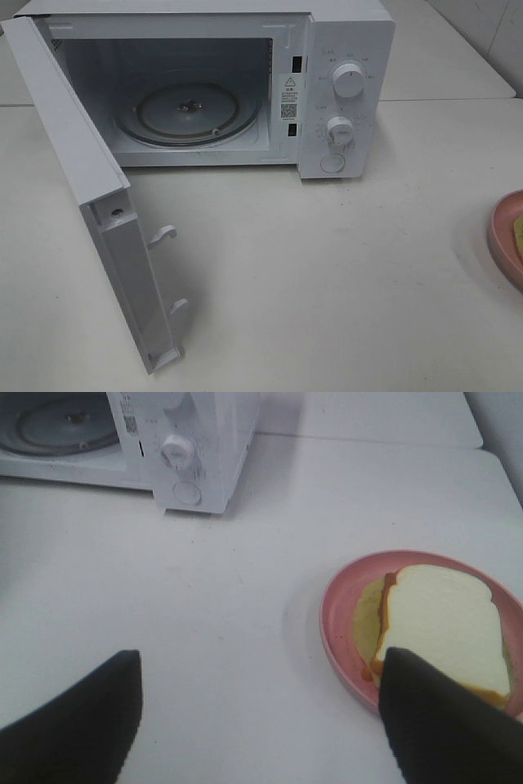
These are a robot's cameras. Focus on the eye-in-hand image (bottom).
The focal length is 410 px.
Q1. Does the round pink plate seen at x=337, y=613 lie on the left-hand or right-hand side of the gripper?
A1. It's right for the round pink plate seen at x=337, y=613.

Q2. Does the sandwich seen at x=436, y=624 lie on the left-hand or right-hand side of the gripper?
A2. It's right for the sandwich seen at x=436, y=624.

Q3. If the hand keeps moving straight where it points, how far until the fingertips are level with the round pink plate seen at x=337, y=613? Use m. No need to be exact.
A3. 0.28 metres along the approach axis.

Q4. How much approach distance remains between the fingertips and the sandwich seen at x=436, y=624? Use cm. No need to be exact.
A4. 22 centimetres in the pointing direction.

